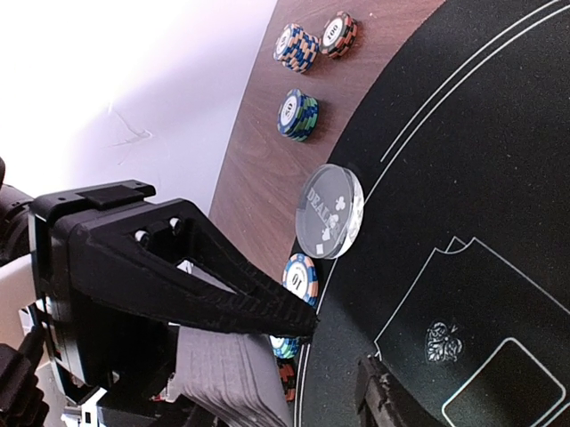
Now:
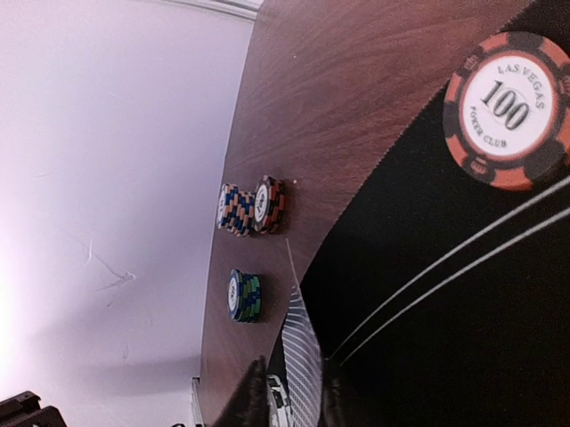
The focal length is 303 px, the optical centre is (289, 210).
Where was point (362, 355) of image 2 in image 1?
[449, 101]
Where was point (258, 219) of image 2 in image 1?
[328, 43]
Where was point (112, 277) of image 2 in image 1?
[128, 133]
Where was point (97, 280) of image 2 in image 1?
[112, 137]
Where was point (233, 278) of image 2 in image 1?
[292, 97]
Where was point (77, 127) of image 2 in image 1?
out of view
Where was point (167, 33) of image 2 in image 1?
out of view
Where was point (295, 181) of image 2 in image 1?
[371, 14]
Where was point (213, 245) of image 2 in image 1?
[242, 104]
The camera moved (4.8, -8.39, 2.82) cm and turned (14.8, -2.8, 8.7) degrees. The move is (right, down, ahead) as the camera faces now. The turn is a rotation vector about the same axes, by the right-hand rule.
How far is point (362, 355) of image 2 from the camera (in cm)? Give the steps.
In image 1: (449, 101)
Lens distortion: too large to triangulate
Depth by eye ≈ 10.1 cm
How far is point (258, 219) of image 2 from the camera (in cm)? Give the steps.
In image 1: (328, 43)
Lens distortion: too large to triangulate
Depth by eye ≈ 21.1 cm
